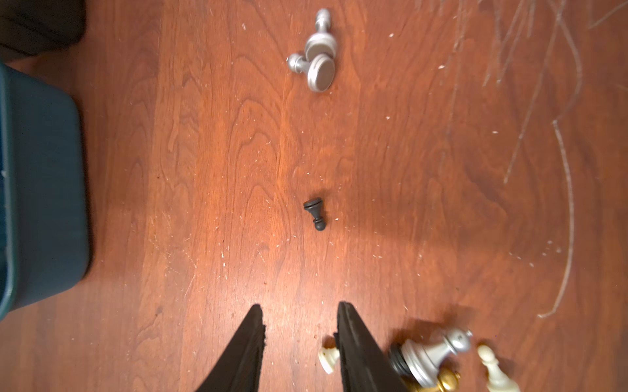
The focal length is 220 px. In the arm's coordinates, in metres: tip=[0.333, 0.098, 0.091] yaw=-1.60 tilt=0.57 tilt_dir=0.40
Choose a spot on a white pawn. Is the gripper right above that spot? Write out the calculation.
White pawn: at (500, 379)
Spot straight below the gripper: (332, 268)
Offset right in the image ≈ 0.103 m
Offset up in the image ≈ -0.051 m
Image right, in the arm's axes = (cos(yaw), sin(yaw)) = (cos(-1.60), sin(-1.60)) = (-0.029, -1.000)
Image up, in the arm's axes = (-sin(yaw), cos(yaw)) = (1.000, -0.029)
Move = offset right × image right + offset up × image up = 0.103 × (-0.029, -1.000) + (-0.051) × (1.000, -0.029) = (-0.054, -0.102) m
Target = tip + move = (0.333, 0.098) + (-0.054, -0.102) = (0.279, -0.004) m
Distance to move = √((-0.054)² + (-0.102)²) = 0.115 m
Lined up (within 0.02 m)? 0.115 ≥ 0.02, so no
